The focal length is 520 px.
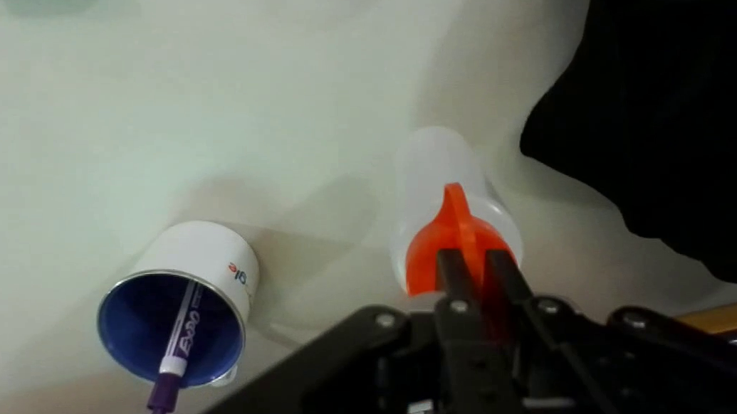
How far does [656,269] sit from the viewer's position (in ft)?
1.459

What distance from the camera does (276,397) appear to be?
0.094 metres

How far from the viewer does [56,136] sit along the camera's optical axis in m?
0.386

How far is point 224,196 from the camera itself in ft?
1.339

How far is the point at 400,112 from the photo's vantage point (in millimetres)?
383

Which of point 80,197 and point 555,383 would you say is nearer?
point 555,383

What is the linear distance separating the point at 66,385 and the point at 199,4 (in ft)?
1.215

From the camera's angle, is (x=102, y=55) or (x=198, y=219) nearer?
(x=102, y=55)

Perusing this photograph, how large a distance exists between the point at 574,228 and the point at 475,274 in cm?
29.6

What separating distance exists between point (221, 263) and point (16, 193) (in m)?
0.176

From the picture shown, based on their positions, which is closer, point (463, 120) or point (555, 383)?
point (555, 383)

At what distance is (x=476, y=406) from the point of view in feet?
0.278

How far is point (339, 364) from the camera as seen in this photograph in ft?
0.338

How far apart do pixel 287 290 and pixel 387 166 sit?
0.140 meters

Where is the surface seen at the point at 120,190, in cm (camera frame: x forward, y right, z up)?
(40.5, -19.0, 1.3)

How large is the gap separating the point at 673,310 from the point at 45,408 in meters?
0.592

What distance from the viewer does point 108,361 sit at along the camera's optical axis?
0.475 m

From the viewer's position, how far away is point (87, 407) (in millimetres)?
497

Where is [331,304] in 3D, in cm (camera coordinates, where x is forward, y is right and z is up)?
(45.4, -3.2, -8.6)

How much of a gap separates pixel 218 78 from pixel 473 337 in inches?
12.31

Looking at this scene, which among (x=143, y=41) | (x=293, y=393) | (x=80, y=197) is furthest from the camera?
(x=80, y=197)

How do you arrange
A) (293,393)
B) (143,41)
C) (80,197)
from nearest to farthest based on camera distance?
(293,393), (143,41), (80,197)

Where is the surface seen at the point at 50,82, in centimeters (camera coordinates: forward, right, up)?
(37.0, -22.0, 8.6)
